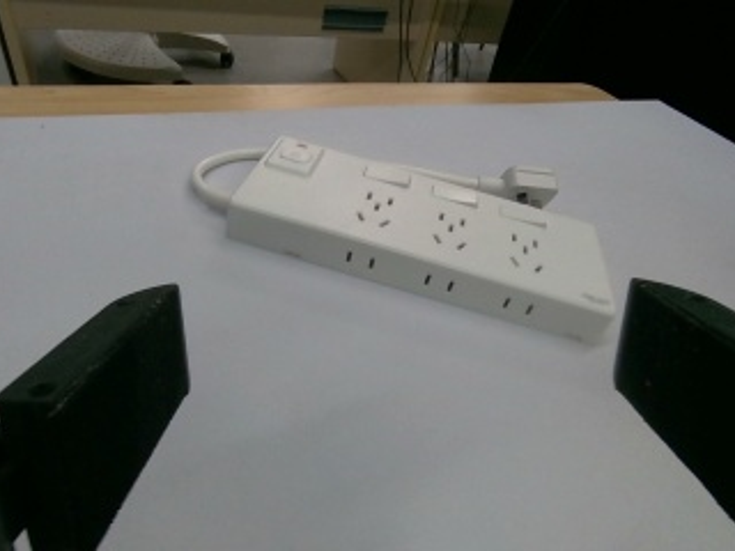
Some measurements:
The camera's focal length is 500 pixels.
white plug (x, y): column 529, row 180
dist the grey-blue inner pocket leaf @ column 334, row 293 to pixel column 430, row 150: no grey-blue inner pocket leaf in this image
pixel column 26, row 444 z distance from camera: 5.9 cm
